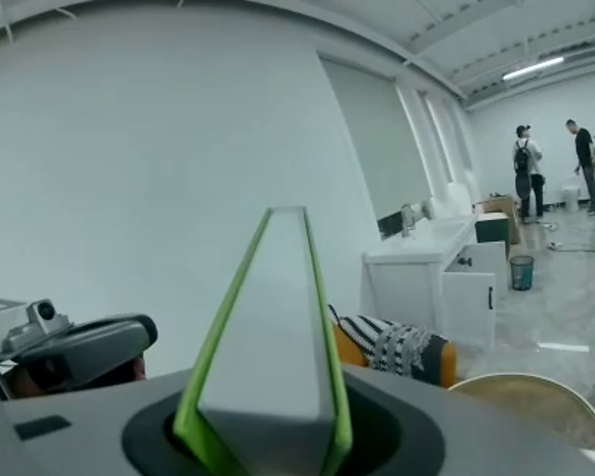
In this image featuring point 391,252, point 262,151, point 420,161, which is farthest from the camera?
point 420,161

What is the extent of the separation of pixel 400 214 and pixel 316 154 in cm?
123.7

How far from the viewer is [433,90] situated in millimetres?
2926

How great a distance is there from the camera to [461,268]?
1440 mm

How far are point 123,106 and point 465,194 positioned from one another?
4.062 metres

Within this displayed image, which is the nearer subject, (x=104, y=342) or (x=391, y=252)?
(x=104, y=342)

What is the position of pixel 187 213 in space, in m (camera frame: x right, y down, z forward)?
(-0.475, -0.112, 0.884)

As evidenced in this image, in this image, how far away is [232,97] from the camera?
105.3 centimetres

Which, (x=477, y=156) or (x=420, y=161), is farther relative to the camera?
(x=477, y=156)

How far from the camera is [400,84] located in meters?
2.410

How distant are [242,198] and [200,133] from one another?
37.9 centimetres

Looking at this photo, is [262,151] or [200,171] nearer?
[200,171]

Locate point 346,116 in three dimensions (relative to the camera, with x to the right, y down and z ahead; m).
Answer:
(0.433, -1.066, 1.781)

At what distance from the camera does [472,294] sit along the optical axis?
943 millimetres

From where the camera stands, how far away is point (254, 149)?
42.87 inches

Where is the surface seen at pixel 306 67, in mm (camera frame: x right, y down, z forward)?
(72, -1237, 1375)

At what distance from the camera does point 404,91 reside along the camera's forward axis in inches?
94.82

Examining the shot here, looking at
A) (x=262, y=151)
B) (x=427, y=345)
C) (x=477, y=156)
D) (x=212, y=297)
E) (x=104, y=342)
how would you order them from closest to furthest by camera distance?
(x=104, y=342), (x=427, y=345), (x=212, y=297), (x=262, y=151), (x=477, y=156)

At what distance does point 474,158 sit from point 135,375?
16.659ft

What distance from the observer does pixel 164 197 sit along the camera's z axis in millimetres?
839

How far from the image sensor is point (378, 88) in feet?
7.225

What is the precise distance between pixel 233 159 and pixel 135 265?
0.658 m

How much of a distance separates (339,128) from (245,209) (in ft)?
3.087
